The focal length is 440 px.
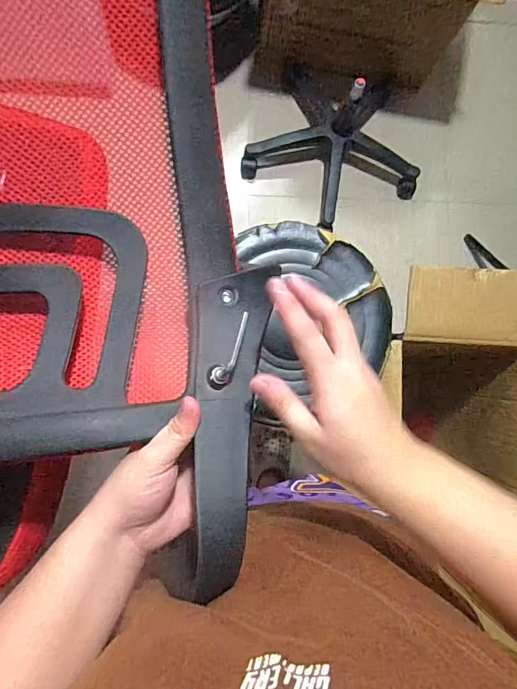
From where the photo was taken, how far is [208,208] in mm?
358

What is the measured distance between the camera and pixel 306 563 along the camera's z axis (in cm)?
28.8

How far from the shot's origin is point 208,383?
0.32 m

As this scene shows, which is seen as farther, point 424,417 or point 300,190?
point 300,190

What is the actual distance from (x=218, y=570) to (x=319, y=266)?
1.645ft

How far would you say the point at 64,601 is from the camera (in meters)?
0.27

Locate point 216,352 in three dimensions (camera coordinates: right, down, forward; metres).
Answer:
(-0.031, 0.006, 0.333)

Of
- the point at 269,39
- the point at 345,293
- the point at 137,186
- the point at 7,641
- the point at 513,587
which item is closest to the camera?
the point at 513,587

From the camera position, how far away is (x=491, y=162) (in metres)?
1.26

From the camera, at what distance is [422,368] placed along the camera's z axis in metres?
1.04

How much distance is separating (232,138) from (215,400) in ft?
3.67

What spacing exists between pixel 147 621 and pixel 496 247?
54.29 inches

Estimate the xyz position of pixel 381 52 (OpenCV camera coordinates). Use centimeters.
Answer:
(32.7, -78.0, 118.1)

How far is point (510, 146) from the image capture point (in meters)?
1.24

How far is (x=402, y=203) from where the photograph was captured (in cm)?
128.3

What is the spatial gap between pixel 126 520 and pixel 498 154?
1390 mm

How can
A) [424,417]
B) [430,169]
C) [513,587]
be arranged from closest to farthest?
[513,587], [424,417], [430,169]

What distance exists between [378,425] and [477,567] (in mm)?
93

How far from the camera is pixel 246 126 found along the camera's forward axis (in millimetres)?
1246

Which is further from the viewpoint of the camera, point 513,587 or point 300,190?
point 300,190

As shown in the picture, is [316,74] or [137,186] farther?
[316,74]

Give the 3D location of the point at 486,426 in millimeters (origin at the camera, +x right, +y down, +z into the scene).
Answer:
(445, 160, 865)

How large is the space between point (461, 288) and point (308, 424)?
0.54 metres
